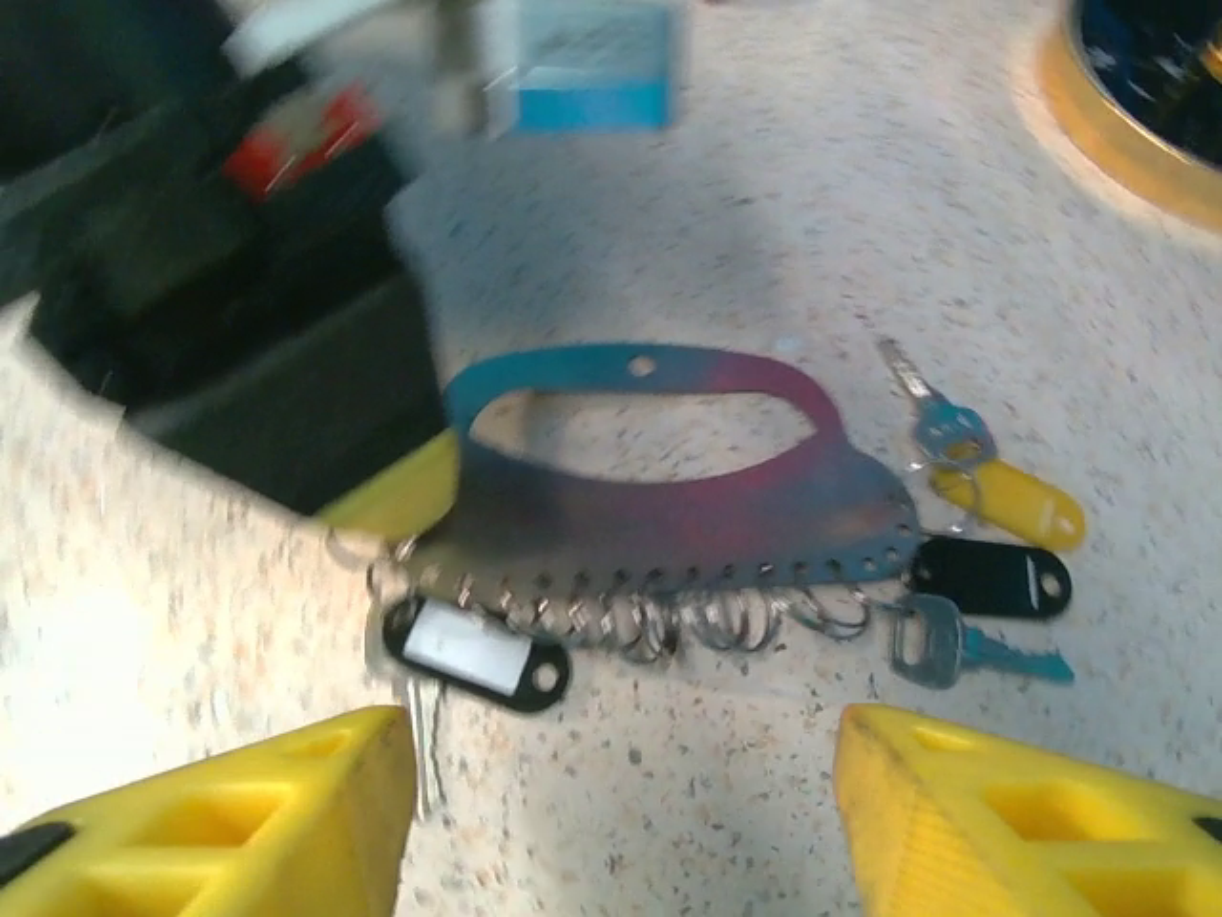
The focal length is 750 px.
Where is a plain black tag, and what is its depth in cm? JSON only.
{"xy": [991, 574], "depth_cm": 21.3}
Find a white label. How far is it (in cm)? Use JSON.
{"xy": [468, 650], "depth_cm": 19.0}
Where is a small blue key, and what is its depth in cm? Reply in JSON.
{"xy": [955, 650], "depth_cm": 20.5}
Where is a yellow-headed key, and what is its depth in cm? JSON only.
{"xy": [1007, 499], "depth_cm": 22.5}
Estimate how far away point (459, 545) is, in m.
0.195
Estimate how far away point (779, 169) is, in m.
0.285
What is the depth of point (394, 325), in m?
0.140
